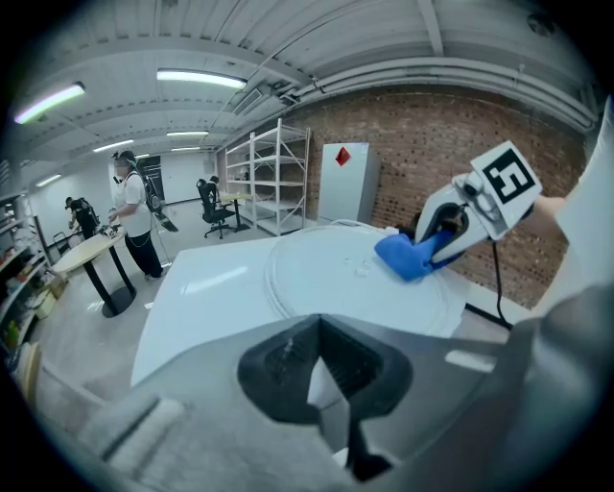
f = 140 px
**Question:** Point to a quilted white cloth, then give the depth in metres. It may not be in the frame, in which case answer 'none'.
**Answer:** none

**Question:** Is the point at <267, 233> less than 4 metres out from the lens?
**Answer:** Yes

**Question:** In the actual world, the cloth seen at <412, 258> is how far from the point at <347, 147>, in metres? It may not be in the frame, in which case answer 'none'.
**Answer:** 1.42

